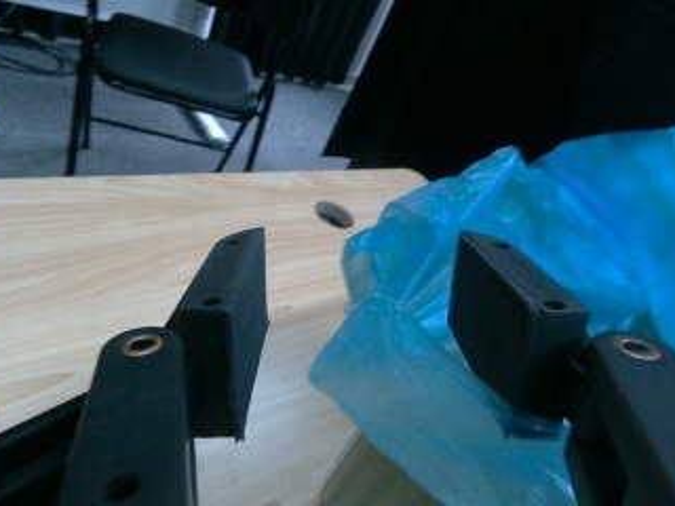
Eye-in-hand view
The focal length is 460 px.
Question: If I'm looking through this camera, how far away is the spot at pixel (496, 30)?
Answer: 132.3 cm

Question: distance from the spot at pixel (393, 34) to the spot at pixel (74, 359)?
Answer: 136.8 cm

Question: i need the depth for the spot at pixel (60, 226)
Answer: 35.1 cm

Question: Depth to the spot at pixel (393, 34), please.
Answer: 139.0 cm

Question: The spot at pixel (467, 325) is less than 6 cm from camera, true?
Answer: nope

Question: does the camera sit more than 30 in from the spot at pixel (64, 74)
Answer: yep

